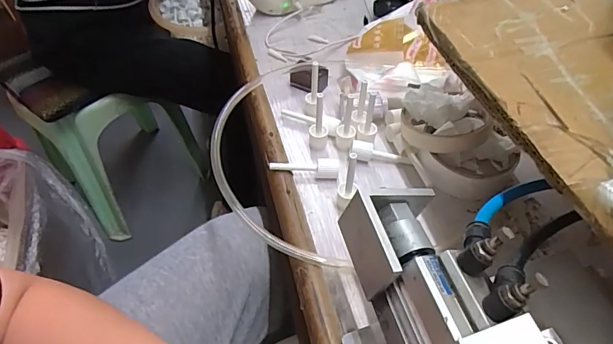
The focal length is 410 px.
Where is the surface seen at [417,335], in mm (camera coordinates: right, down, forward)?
(60, 89, 224)

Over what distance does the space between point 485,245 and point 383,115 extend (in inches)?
9.37

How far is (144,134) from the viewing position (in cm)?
140.0

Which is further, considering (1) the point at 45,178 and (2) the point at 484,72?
(1) the point at 45,178

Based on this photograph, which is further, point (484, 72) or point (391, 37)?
point (391, 37)

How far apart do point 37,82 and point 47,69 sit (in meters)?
0.033

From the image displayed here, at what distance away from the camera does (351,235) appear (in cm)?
27.2

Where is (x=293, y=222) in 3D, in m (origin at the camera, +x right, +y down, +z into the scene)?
(-0.011, 0.043, 0.348)

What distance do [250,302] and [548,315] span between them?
0.263 meters

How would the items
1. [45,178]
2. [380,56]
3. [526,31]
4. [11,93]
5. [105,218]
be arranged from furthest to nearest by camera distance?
1. [105,218]
2. [11,93]
3. [45,178]
4. [380,56]
5. [526,31]

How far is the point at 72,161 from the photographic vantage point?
95.9 cm

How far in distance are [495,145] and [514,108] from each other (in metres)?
0.143

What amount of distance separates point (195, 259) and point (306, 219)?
130 millimetres

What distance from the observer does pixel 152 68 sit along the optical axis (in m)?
0.868

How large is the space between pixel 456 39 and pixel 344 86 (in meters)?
0.142

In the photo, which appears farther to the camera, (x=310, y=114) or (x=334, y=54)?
(x=334, y=54)

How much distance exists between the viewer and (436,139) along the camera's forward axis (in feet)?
1.198

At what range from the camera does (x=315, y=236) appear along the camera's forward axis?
0.348 m

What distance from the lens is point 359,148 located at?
0.394m

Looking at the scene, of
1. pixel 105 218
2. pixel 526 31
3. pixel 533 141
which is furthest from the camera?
pixel 105 218

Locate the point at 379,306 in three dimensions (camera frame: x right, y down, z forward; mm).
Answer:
(44, 81, 248)

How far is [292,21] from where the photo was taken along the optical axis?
0.562 m

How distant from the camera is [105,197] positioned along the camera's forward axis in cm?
103.9
